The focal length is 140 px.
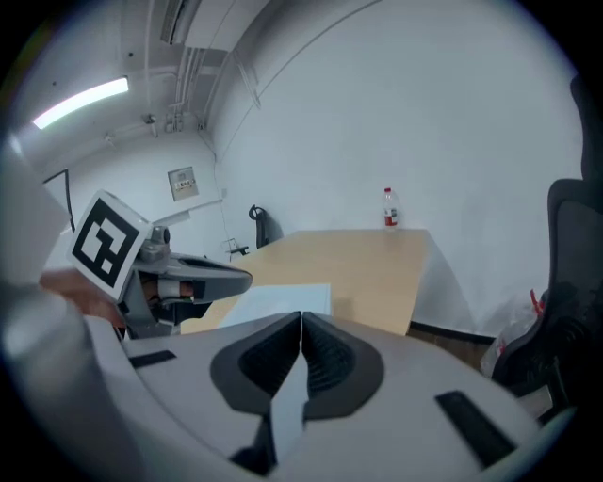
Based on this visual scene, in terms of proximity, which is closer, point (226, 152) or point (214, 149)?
point (226, 152)

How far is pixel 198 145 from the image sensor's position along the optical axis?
81.21 inches

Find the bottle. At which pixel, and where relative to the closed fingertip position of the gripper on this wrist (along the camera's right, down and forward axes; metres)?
[390,206], offset (0.455, -0.232, 0.549)

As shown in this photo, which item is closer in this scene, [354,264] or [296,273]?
[354,264]

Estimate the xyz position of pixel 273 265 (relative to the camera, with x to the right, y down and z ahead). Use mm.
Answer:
(-153, 122, 716)

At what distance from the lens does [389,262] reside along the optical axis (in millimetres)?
455

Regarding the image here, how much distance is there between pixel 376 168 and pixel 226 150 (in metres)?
2.221

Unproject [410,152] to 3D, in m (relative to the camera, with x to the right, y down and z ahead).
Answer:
(0.515, -0.427, 0.523)

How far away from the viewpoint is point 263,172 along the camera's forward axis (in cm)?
138.9

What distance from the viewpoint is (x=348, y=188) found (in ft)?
2.767

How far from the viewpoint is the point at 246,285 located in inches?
6.79

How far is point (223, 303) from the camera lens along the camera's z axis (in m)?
0.457

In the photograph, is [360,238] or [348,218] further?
[348,218]

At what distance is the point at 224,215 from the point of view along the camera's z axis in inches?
101.55

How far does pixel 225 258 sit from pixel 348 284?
286.4 centimetres

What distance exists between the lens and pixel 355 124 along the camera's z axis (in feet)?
2.100

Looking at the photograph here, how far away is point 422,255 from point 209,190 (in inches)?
122.49

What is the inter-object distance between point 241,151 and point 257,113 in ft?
1.854
